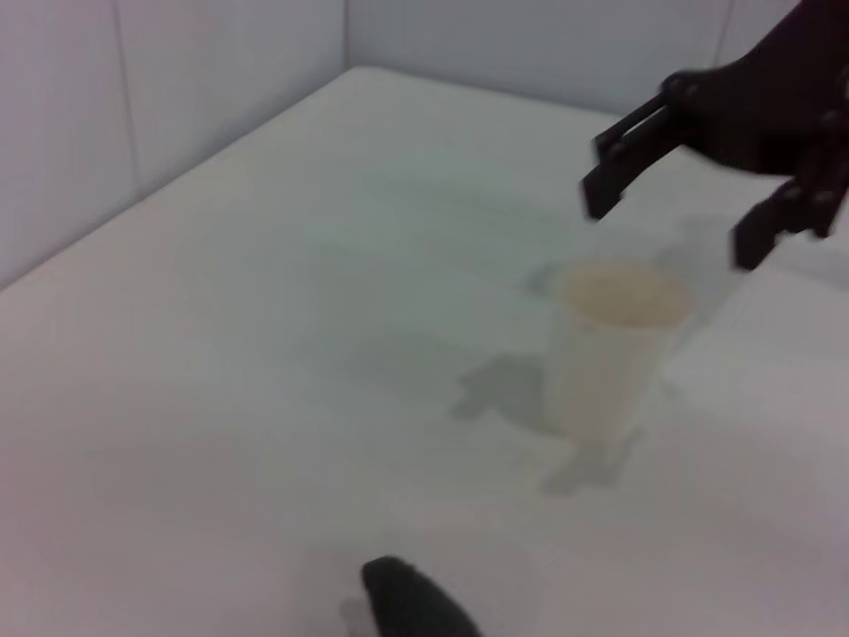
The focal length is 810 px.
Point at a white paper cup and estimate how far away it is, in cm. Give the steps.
Location: (620, 311)
Endpoints: (553, 428), (642, 262)
Size in pixels = √((642 − 553)² + (428 − 262)²) = 188 px
Real size ≈ 10.2 cm
Depth = focal length × real size ÷ size in pixels = 810 × 10.2 ÷ 188 = 43.9 cm
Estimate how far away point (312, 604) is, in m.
0.34
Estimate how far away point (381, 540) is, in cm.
37.1
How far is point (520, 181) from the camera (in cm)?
70.3
